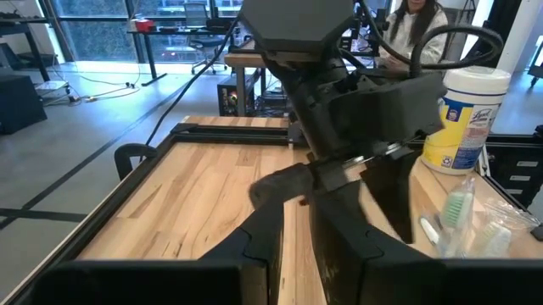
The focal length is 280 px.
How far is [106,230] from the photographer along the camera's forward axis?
1.483ft

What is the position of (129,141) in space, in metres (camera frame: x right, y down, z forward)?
(-1.414, -0.130, 2.685)

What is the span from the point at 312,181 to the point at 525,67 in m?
5.030

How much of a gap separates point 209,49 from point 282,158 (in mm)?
4611

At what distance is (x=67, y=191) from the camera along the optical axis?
1981 millimetres

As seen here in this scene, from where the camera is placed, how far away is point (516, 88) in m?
3.989

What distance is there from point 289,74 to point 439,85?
0.109 m

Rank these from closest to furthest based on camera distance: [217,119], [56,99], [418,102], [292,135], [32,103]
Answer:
1. [418,102]
2. [292,135]
3. [217,119]
4. [32,103]
5. [56,99]

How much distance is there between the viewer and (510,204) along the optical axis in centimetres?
51.0

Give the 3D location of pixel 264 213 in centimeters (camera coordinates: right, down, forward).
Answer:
(-0.3, 1.8, 8.5)

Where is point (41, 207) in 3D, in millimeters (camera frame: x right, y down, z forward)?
(-1550, 355, 1820)

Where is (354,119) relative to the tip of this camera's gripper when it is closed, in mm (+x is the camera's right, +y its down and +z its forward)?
(48, -45, 88)

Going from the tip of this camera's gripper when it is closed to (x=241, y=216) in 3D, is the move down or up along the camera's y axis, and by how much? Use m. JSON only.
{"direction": "down", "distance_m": 0.089}

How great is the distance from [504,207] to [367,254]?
60.1 centimetres

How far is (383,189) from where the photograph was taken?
243 millimetres

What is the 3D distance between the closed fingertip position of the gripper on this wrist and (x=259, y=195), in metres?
0.080

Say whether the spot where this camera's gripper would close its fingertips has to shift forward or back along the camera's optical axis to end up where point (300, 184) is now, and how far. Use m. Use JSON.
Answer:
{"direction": "forward", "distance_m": 0.077}

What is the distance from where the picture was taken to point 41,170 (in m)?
2.238

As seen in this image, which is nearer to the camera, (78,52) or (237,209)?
(237,209)

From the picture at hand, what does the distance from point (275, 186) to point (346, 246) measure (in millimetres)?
113

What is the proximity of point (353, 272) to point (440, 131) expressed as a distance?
0.611m

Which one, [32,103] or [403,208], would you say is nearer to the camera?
[403,208]

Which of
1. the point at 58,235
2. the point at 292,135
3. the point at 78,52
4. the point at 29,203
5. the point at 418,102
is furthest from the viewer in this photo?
the point at 78,52

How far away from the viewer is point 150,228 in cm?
45.8

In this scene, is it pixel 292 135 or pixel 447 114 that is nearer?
pixel 447 114

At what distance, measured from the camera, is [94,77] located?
15.104 ft

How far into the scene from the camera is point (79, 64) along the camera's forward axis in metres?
4.894
